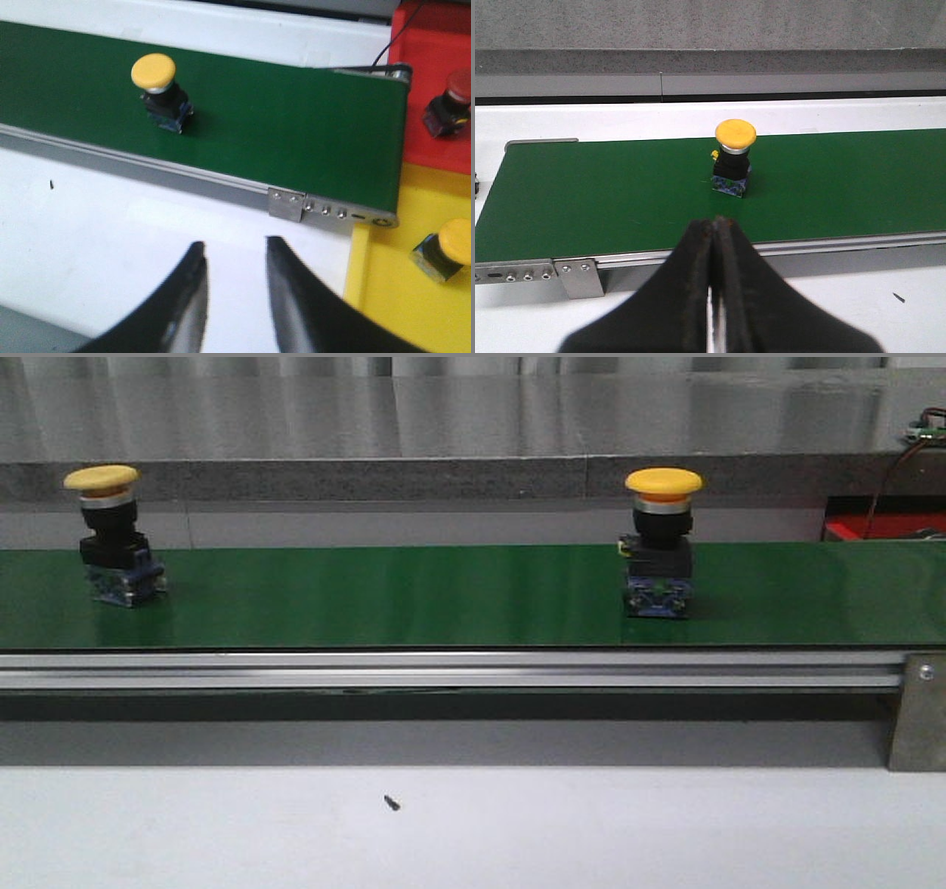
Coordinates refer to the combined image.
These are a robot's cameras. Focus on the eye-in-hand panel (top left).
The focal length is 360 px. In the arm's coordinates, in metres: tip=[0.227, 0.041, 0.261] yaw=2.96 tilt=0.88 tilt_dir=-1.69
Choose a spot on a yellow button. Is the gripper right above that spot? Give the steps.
Yellow button: at (444, 254)
Spot straight below the gripper: (263, 338)
Gap right in the image ≈ 0.151 m
Gap up in the image ≈ 0.054 m
Image right, in the arm's axes = (cos(yaw), sin(yaw)) = (cos(2.96), sin(2.96)) = (-0.984, 0.181)
Image up, in the arm's axes = (-sin(yaw), cos(yaw)) = (-0.181, -0.984)
Move = gap right * image right + gap up * image up = 0.151 * (-0.984, 0.181) + 0.054 * (-0.181, -0.984) = (-0.158, -0.026) m
Goal = tip + move = (0.227, 0.041) + (-0.158, -0.026) = (0.069, 0.015) m
Distance to move = sqrt((-0.158)^2 + (-0.026)^2) = 0.160 m
Lined up (within 0.02 m)? 0.160 >= 0.02, so no
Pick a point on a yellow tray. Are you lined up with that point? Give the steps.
Yellow tray: at (390, 308)
Spot straight below the gripper: (263, 338)
Gap right in the image ≈ 0.117 m
Gap up in the image ≈ 0.022 m
Image right, in the arm's axes = (cos(yaw), sin(yaw)) = (cos(2.96), sin(2.96)) = (-0.984, 0.181)
Image up, in the arm's axes = (-sin(yaw), cos(yaw)) = (-0.181, -0.984)
Move = gap right * image right + gap up * image up = 0.117 * (-0.984, 0.181) + 0.022 * (-0.181, -0.984) = (-0.119, 0.000) m
Goal = tip + move = (0.227, 0.041) + (-0.119, 0.000) = (0.108, 0.041) m
Distance to move = sqrt((-0.119)^2 + 0.000^2) = 0.119 m
Lined up (within 0.02 m)? 0.119 >= 0.02, so no
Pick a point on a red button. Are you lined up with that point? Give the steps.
Red button: at (450, 102)
Spot straight below the gripper: (263, 338)
Gap right in the image ≈ 0.201 m
Gap up in the image ≈ 0.210 m
Image right, in the arm's axes = (cos(yaw), sin(yaw)) = (cos(2.96), sin(2.96)) = (-0.984, 0.181)
Image up, in the arm's axes = (-sin(yaw), cos(yaw)) = (-0.181, -0.984)
Move = gap right * image right + gap up * image up = 0.201 * (-0.984, 0.181) + 0.210 * (-0.181, -0.984) = (-0.236, -0.170) m
Goal = tip + move = (0.227, 0.041) + (-0.236, -0.170) = (-0.009, -0.129) m
Distance to move = sqrt((-0.236)^2 + (-0.170)^2) = 0.291 m
Lined up (within 0.02 m)? 0.291 >= 0.02, so no
